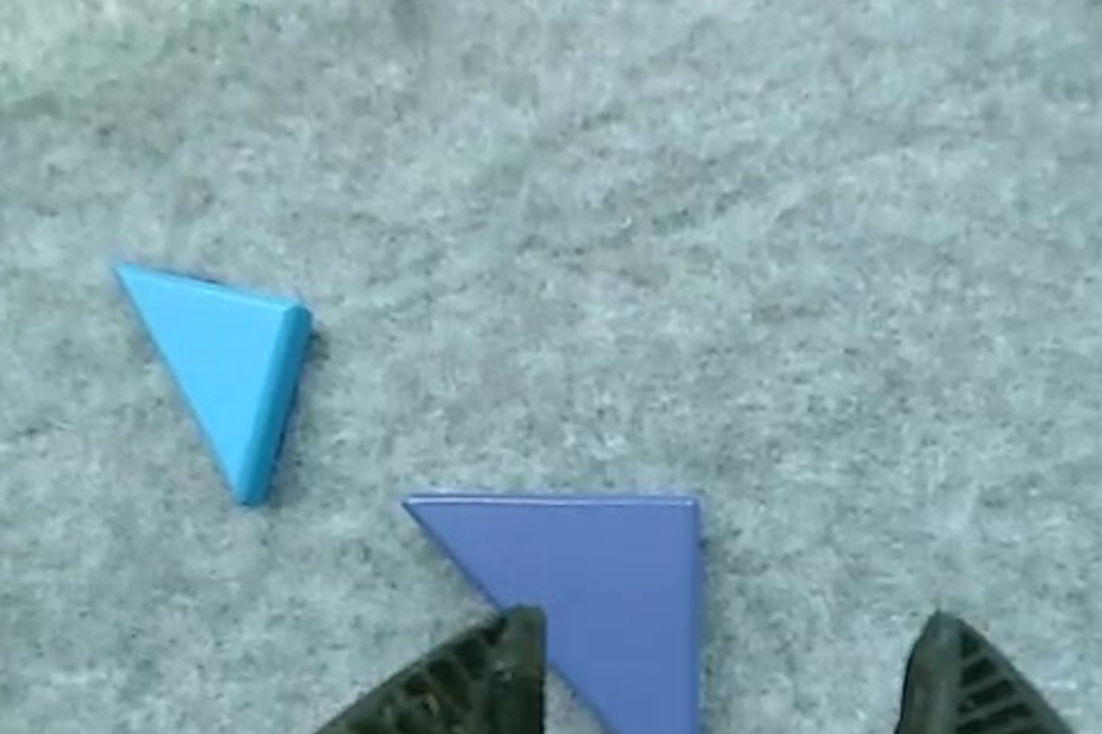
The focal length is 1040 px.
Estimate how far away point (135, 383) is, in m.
0.18
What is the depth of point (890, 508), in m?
0.17
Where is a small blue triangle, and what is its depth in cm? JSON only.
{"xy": [232, 346], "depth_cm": 17.2}
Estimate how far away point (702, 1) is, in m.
0.18
